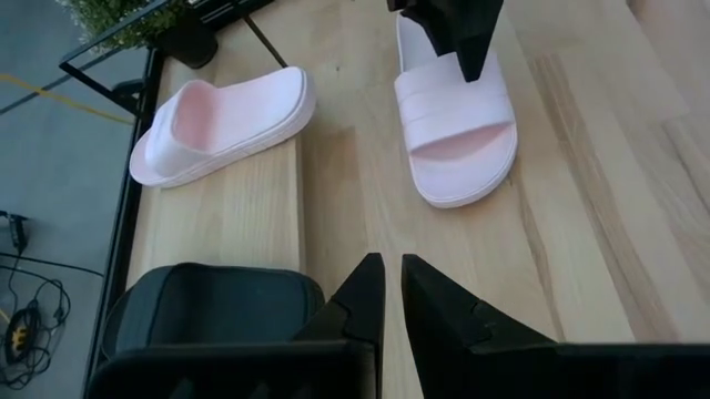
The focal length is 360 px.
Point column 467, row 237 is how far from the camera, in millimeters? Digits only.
318
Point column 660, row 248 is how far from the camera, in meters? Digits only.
0.26
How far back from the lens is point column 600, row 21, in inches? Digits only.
14
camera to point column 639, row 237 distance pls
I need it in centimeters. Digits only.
27
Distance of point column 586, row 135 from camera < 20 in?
Yes
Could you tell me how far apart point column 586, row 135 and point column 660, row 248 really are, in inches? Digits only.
4
